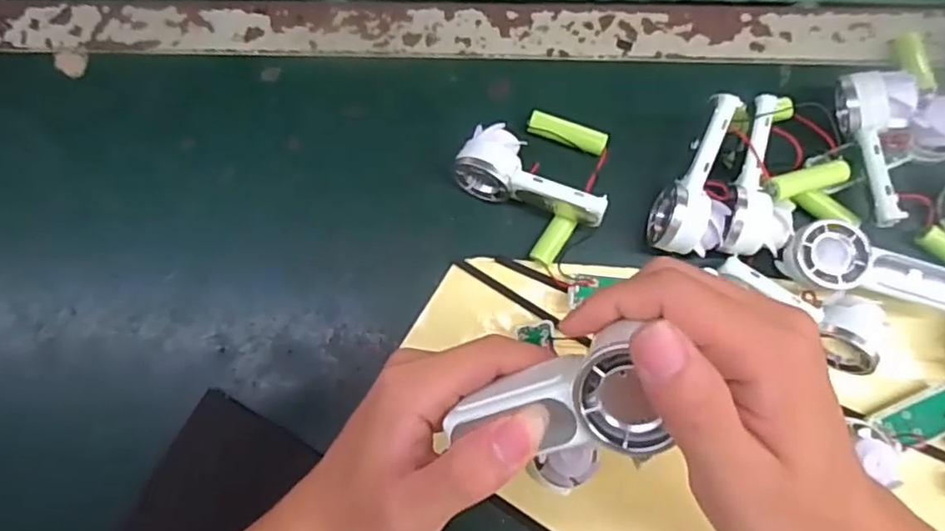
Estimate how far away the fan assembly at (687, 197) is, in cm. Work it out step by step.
Endpoints: (724, 93), (681, 256)
True size ≈ 9.9 cm
Size in pixels = sqrt((724 - 681)^2 + (256 - 93)^2) = 169 px
Focal length ≈ 620 px
Depth = focal length * true size / size in pixels = 620 * 9.9 / 169 = 36.3 cm
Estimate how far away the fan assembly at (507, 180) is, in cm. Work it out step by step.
Endpoints: (469, 138), (595, 226)
True size ≈ 9.4 cm
Size in pixels = sqrt((595 - 469)^2 + (226 - 138)^2) = 154 px
Depth = focal length * true size / size in pixels = 620 * 9.4 / 154 = 37.8 cm
